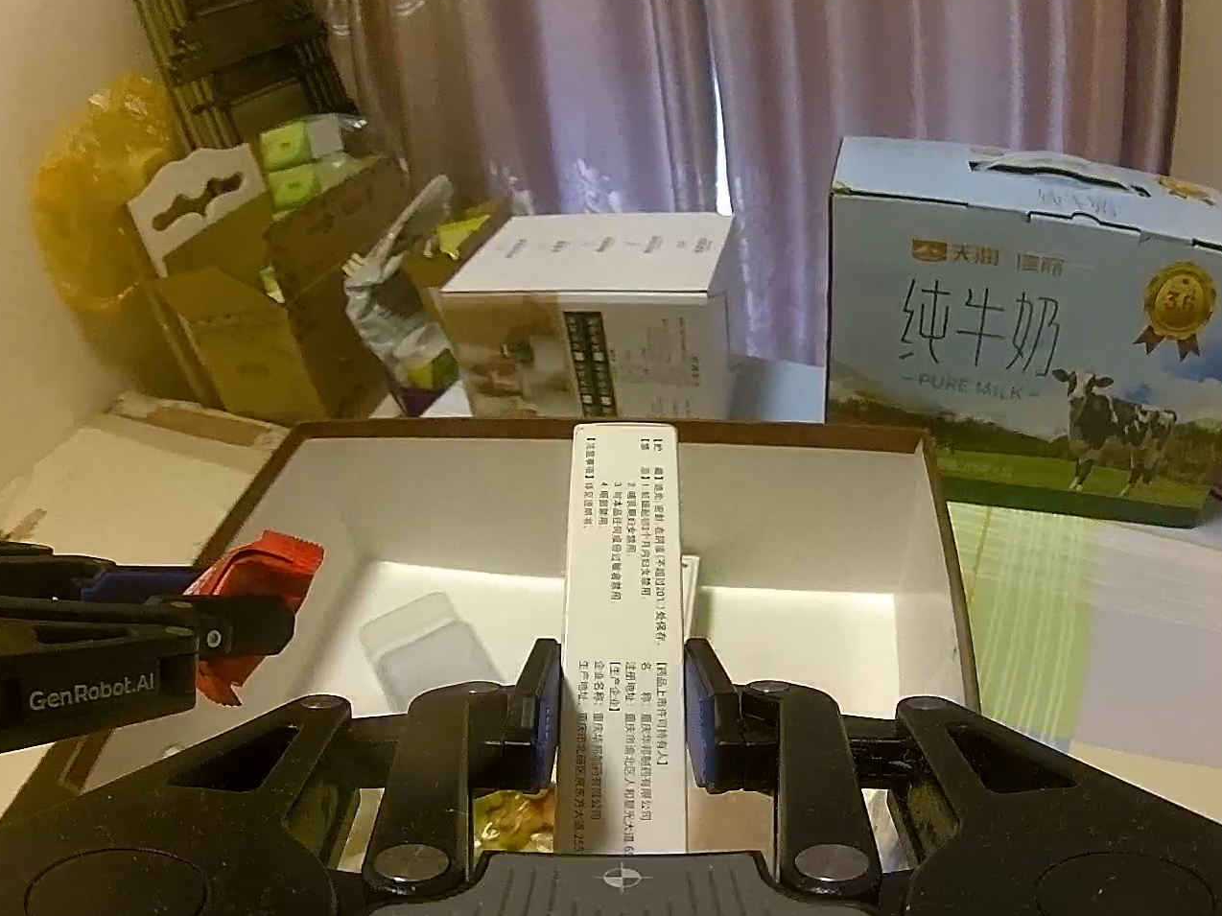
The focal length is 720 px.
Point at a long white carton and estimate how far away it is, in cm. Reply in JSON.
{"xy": [622, 588], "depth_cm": 14.1}
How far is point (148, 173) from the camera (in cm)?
106.6
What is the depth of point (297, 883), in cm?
5.1
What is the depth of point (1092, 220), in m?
0.292
